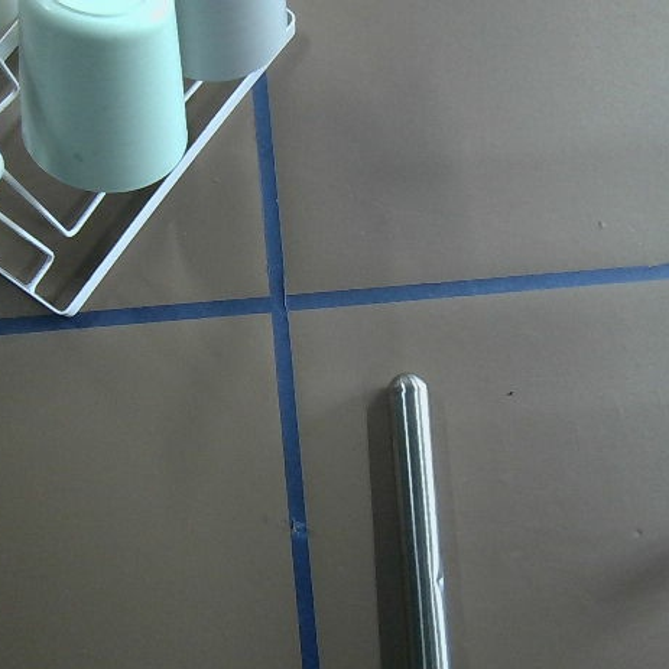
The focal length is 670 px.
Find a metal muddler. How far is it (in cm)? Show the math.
Location: (429, 642)
Opposite edges: (403, 535), (439, 532)
Apparent span = √((439 - 403)² + (535 - 532)²) = 36 px
Actual span ≈ 2.1 cm
Distance from the camera = focal length × actual span / apparent span = 670 × 2.1 / 36 = 39.1 cm
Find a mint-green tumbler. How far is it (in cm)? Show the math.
Location: (101, 83)
Opposite edges: (22, 97), (183, 93)
Apparent span = √((183 - 22)² + (97 - 93)²) = 161 px
Actual span ≈ 6.6 cm
Distance from the camera = focal length × actual span / apparent span = 670 × 6.6 / 161 = 27.5 cm
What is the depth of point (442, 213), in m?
0.414
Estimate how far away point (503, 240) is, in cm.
41.5
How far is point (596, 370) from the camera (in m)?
0.413
